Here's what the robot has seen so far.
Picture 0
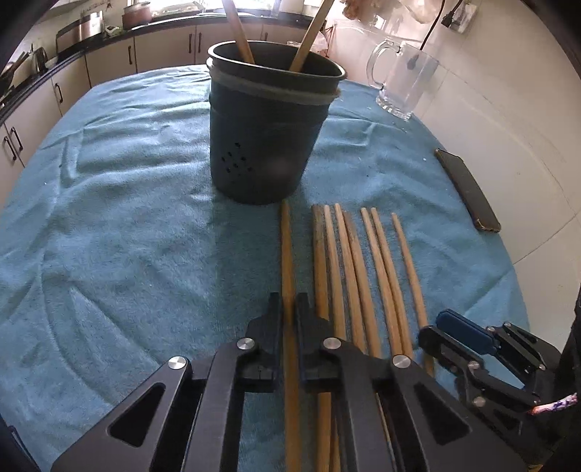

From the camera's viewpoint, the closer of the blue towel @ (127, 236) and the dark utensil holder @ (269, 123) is the dark utensil holder.
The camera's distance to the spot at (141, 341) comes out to 4 inches.
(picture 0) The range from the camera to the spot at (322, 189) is 7 inches.
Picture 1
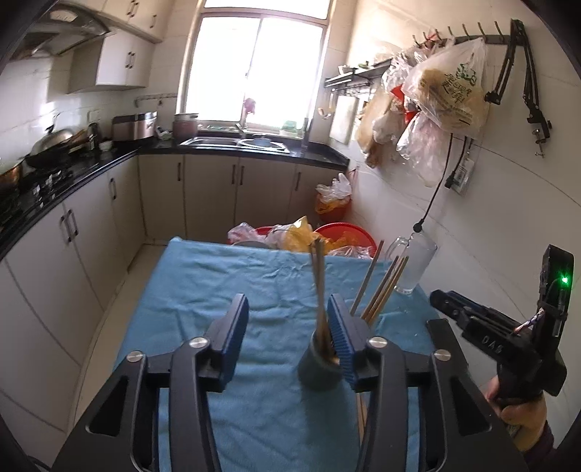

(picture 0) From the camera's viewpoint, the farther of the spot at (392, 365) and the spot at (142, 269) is the spot at (142, 269).
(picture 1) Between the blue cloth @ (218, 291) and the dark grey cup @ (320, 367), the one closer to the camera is the dark grey cup.
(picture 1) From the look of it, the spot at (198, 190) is 54 inches from the camera.
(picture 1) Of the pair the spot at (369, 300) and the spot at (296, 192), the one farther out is the spot at (296, 192).
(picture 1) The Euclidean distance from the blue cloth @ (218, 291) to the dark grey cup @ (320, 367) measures 10 inches.
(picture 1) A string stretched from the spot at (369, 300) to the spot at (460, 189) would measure 18 inches.
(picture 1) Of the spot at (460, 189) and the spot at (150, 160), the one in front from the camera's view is the spot at (460, 189).
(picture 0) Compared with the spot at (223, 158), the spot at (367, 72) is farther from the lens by 7 inches.
